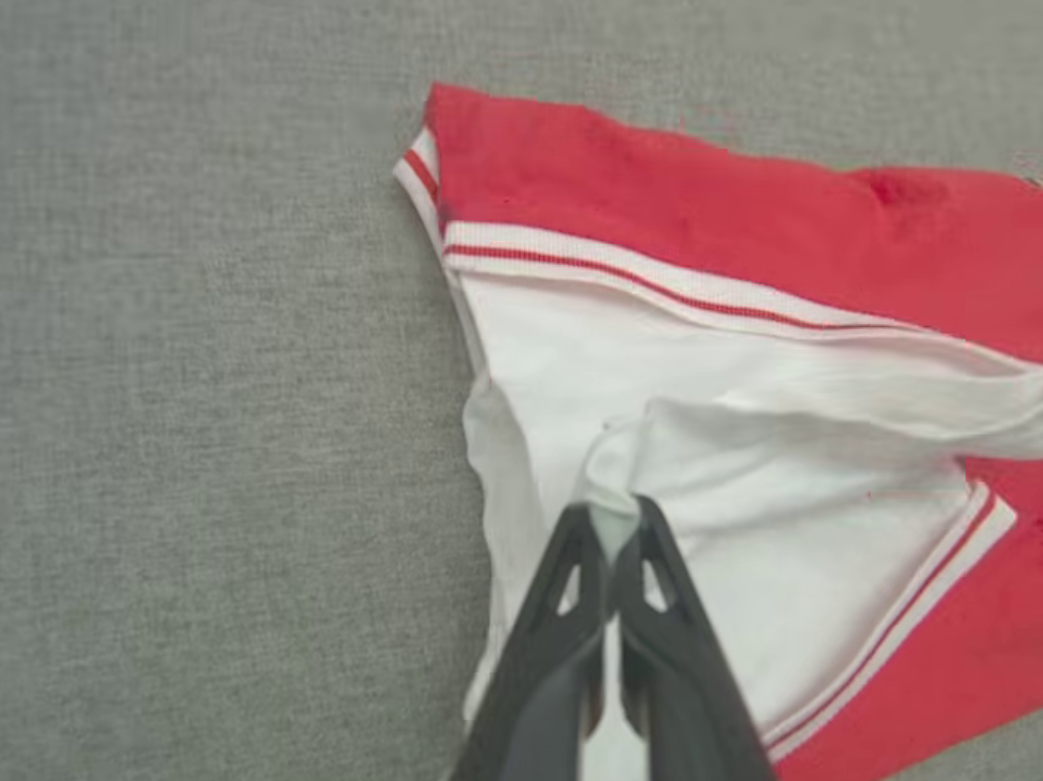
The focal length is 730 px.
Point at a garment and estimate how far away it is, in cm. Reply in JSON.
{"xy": [647, 250], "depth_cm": 19.0}
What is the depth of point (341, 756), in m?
0.149
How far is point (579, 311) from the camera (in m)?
0.180
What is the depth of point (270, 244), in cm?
16.8
